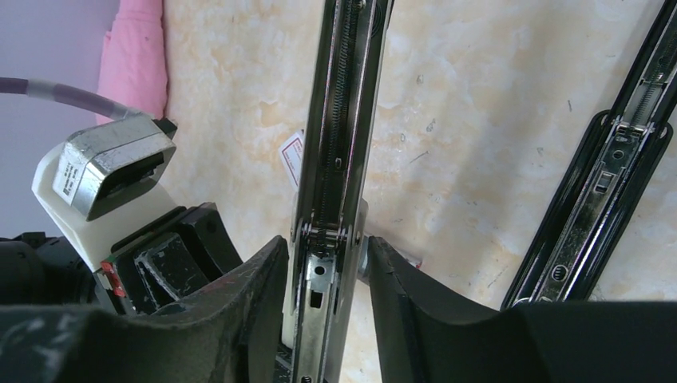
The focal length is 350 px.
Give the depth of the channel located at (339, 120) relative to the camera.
12 cm
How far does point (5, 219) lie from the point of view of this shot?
58 cm
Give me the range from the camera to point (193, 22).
46 cm
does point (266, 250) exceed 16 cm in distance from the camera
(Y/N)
N
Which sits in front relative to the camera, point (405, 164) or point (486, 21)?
Point (486, 21)
